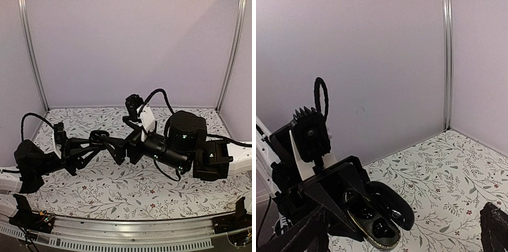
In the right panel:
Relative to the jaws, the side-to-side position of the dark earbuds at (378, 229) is 1.9 centimeters to the left.
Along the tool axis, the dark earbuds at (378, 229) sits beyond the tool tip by 1.4 centimeters.
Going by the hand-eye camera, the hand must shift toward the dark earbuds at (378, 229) down.
